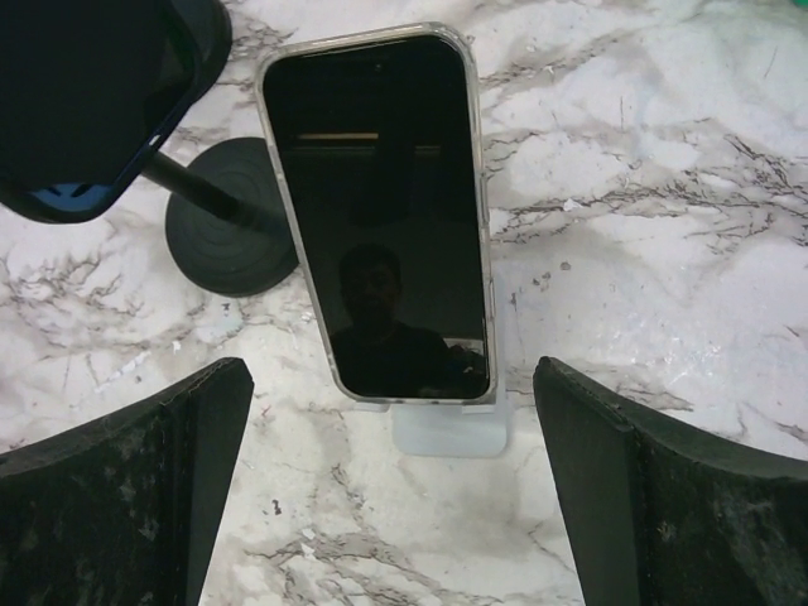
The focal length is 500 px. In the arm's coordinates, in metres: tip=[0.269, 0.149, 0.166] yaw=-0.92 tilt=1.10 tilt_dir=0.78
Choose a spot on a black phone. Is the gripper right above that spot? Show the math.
Black phone: pixel (371, 119)
Spot straight below the gripper: (435, 384)
Error right in the image ≈ -0.005 m
Error up in the image ≈ 0.084 m
Image right, in the arm's axes = (cos(yaw), sin(yaw)) = (cos(-0.92), sin(-0.92)) = (0.606, -0.796)
Image up, in the arm's axes = (-sin(yaw), cos(yaw)) = (0.796, 0.606)
Move = error right × image right + error up × image up = -0.005 × (0.606, -0.796) + 0.084 × (0.796, 0.606) = (0.064, 0.055) m
Goal = tip + move = (0.269, 0.149) + (0.064, 0.055) = (0.333, 0.204) m
Length of the move = √(0.064² + 0.055²) = 0.084 m
Lined up (within 0.02 m)? 0.084 ≥ 0.02, so no
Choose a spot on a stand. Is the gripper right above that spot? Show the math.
Stand: pixel (229, 236)
Spot straight below the gripper: (435, 384)
Error right in the image ≈ -0.148 m
Error up in the image ≈ 0.103 m
Image right, in the arm's axes = (cos(yaw), sin(yaw)) = (cos(-0.92), sin(-0.92)) = (0.606, -0.796)
Image up, in the arm's axes = (-sin(yaw), cos(yaw)) = (0.796, 0.606)
Move = error right × image right + error up × image up = -0.148 × (0.606, -0.796) + 0.103 × (0.796, 0.606) = (-0.008, 0.180) m
Goal = tip + move = (0.269, 0.149) + (-0.008, 0.180) = (0.261, 0.329) m
Length of the move = √((-0.008)² + 0.180²) = 0.180 m
Lined up (within 0.02 m)? 0.180 ≥ 0.02, so no
